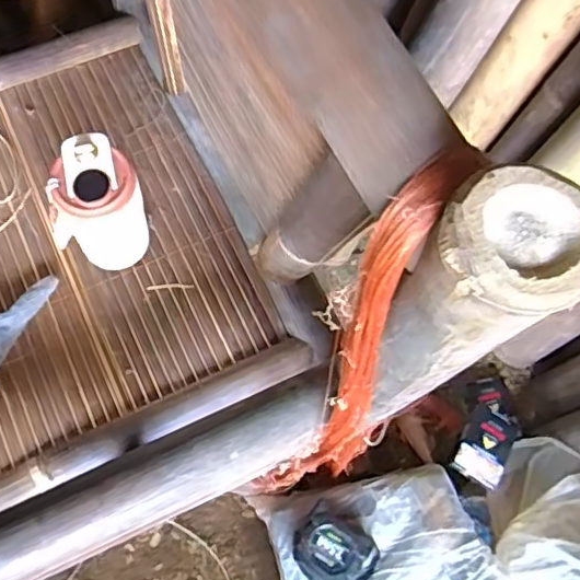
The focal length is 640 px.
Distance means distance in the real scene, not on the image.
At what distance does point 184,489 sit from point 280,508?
37.5cm

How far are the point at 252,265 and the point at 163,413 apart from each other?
18.4cm

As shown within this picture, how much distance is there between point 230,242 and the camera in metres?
0.70

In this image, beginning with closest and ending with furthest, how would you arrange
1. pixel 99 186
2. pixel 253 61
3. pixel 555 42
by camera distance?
pixel 253 61
pixel 99 186
pixel 555 42

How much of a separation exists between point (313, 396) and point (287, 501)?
38.2 cm

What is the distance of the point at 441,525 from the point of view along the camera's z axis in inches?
32.45

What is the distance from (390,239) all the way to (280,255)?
0.26m

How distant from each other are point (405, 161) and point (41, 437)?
0.47m

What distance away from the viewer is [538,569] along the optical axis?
840mm

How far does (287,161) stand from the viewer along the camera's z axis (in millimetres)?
527

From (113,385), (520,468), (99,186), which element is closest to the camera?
(99,186)

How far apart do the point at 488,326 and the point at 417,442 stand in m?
0.69

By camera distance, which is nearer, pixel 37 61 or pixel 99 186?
pixel 99 186

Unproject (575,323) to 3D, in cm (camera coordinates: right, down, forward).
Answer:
(37.3, 4.2, 89.6)

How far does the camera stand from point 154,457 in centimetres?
50.4

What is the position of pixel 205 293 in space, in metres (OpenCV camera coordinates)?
(-0.094, 0.003, 0.683)

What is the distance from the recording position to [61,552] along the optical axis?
1.570 ft

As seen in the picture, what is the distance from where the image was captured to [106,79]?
0.75m

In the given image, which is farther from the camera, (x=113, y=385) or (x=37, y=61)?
(x=37, y=61)

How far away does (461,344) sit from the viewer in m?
0.34

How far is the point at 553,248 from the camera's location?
0.29 metres

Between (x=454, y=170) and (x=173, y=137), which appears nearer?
(x=454, y=170)

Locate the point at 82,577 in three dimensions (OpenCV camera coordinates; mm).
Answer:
(-292, 398, 875)
